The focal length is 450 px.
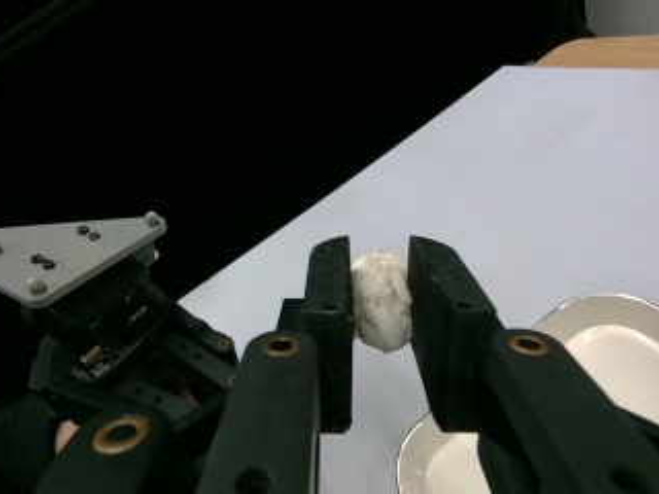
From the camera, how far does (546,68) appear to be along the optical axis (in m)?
0.483

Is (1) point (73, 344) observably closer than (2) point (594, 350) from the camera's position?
Yes

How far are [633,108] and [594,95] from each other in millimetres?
48

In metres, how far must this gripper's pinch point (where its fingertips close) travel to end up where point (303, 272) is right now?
0.316

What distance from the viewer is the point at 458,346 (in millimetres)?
74

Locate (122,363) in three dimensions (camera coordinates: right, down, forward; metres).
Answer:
(-0.092, 0.052, 0.202)

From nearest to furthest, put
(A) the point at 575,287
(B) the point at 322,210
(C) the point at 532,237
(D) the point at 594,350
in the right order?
(D) the point at 594,350 < (A) the point at 575,287 < (C) the point at 532,237 < (B) the point at 322,210

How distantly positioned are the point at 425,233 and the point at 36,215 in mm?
975

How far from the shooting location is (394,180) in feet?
1.544

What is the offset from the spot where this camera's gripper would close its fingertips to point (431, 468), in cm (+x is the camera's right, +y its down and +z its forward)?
(3.9, 10.4, 10.9)

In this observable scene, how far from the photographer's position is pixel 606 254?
26.4 cm

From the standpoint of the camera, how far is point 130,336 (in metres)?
0.211

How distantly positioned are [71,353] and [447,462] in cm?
18.4

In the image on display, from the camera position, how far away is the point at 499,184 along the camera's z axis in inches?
14.60

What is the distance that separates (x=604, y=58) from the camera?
0.462 m

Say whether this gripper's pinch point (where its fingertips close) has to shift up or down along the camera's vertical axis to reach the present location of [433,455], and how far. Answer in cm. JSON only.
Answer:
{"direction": "down", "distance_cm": 10.0}

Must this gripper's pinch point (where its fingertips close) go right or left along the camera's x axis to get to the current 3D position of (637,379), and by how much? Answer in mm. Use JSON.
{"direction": "right", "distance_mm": 130}

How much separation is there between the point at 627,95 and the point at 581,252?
188 mm

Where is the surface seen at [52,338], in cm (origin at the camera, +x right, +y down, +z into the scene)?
(-13.0, 4.3, 21.2)

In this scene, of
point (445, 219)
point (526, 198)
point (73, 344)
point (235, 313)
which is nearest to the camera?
point (73, 344)

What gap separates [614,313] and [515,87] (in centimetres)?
34.1

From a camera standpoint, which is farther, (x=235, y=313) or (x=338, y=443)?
(x=235, y=313)

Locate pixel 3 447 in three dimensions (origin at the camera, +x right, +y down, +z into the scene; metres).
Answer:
(-0.192, 0.119, 0.267)

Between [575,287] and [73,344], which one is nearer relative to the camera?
[73,344]

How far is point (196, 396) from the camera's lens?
220mm

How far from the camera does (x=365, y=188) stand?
492 mm
